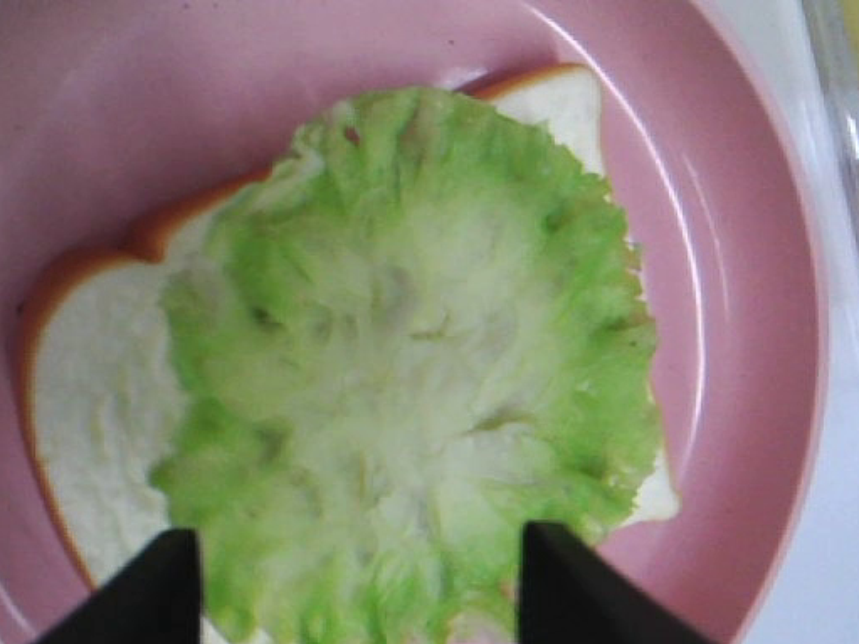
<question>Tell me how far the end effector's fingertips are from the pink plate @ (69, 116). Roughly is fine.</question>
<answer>About 0.10 m</answer>
